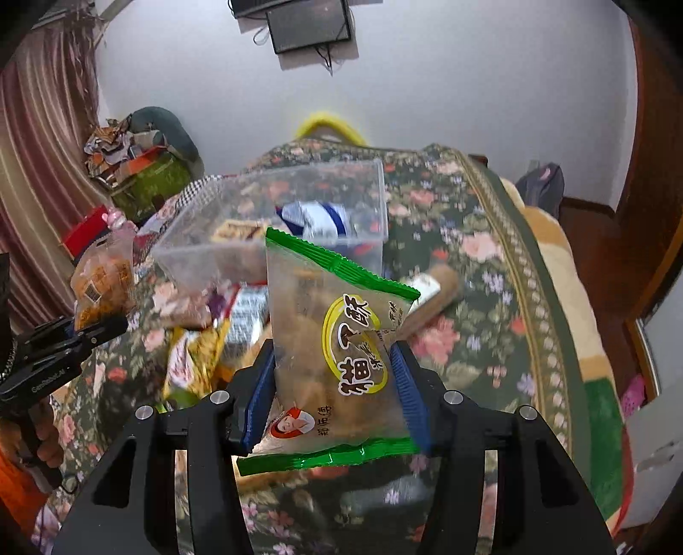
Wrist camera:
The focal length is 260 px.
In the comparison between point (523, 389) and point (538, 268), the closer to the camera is point (523, 389).
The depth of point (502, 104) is 0.95 m.
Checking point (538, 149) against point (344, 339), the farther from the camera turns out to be point (538, 149).
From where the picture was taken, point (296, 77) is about 1.07 m away.
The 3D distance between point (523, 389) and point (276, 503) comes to 0.20 m.
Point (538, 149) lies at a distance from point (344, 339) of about 1.74 m.
